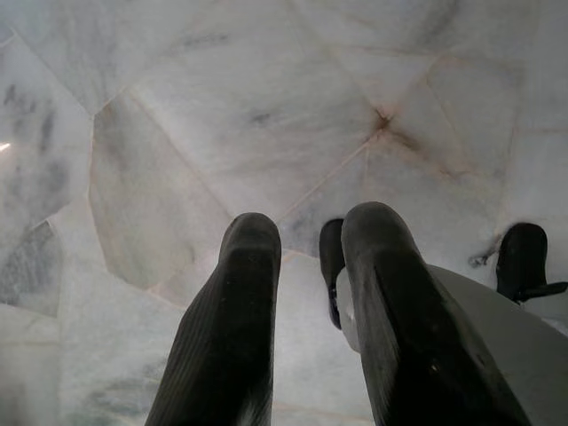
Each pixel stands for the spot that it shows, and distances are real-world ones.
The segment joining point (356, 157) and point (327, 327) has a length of 12.4 inches.
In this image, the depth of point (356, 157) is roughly 25.6 inches.
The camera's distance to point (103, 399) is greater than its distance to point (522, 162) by 4.5 inches.
